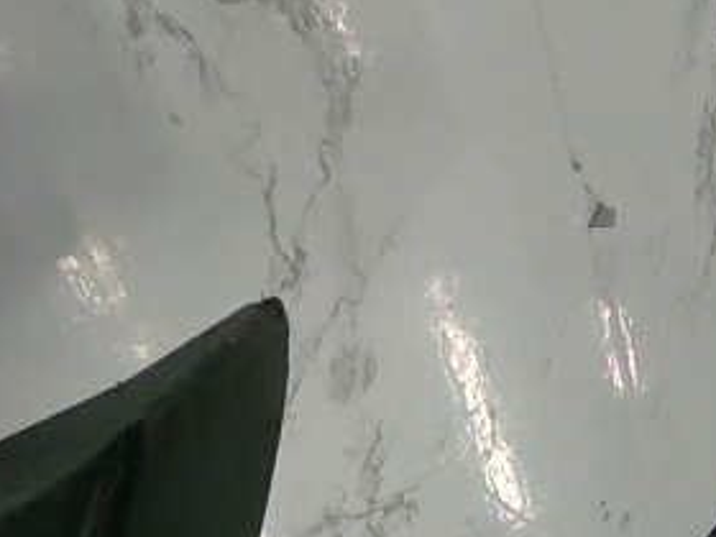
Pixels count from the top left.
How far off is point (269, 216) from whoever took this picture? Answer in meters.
Around 0.19 m.
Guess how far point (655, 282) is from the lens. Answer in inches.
It's about 11 in away.
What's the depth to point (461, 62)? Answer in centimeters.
Looks like 21 cm.
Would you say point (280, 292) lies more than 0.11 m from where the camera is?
Yes.
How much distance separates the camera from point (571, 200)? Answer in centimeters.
25 cm or so.
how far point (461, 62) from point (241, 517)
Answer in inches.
5 in
